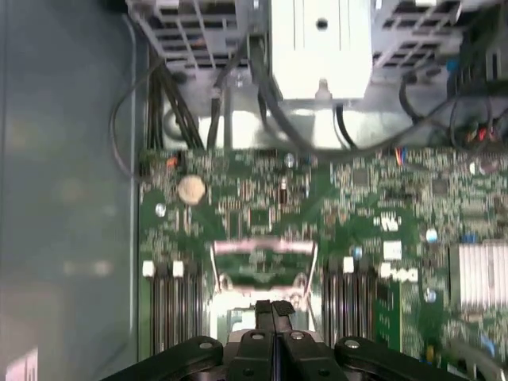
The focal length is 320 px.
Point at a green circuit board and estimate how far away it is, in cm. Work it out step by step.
Position in the image: (383, 225)
Edges: (139, 255), (458, 255)
Apparent size = 458 − 139 = 319 px
Physical size ≈ 22.9 cm
Depth = focal length × physical size / apparent size = 320 × 22.9 / 319 = 23.0 cm
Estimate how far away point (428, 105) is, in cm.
24.5
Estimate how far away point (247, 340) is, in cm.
11.0
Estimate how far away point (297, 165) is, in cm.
23.0
